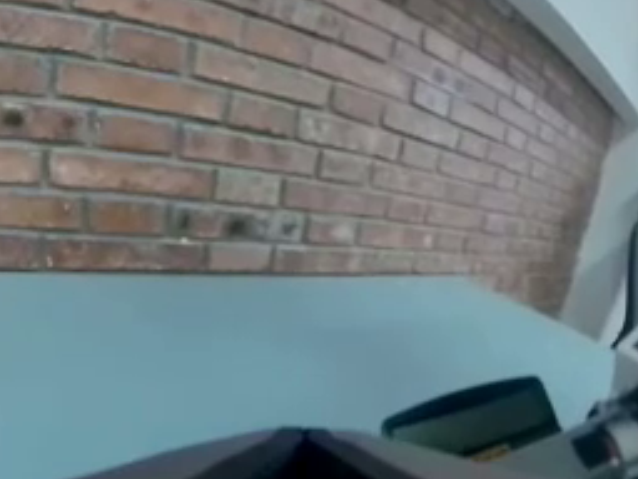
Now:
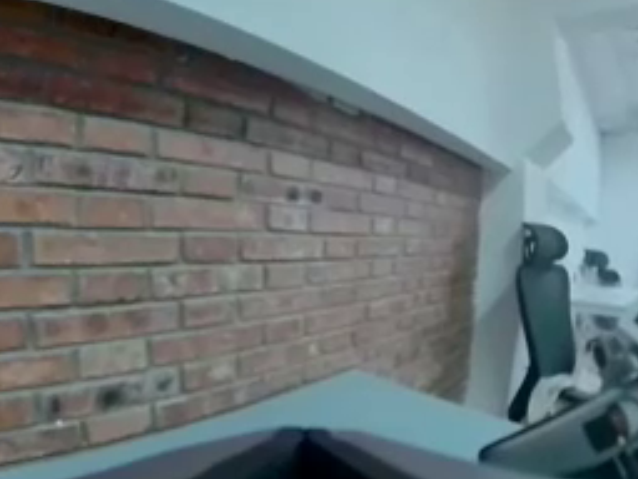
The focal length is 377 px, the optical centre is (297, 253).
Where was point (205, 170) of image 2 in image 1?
[364, 27]
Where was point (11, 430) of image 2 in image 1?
[136, 236]
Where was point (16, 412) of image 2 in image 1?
[145, 219]
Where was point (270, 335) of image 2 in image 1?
[393, 211]
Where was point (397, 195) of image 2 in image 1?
[533, 113]
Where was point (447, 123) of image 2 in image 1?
[596, 47]
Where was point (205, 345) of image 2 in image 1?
[333, 201]
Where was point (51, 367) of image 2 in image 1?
[189, 181]
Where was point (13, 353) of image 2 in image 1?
[156, 157]
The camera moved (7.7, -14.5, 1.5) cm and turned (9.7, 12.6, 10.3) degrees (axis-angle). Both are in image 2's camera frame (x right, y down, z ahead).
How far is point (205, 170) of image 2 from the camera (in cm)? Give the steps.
In image 1: (364, 27)
Lens distortion: too large to triangulate
Depth ~ 64.6 cm
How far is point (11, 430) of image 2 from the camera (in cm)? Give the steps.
In image 1: (136, 236)
Lens distortion: too large to triangulate
Depth ~ 44.0 cm
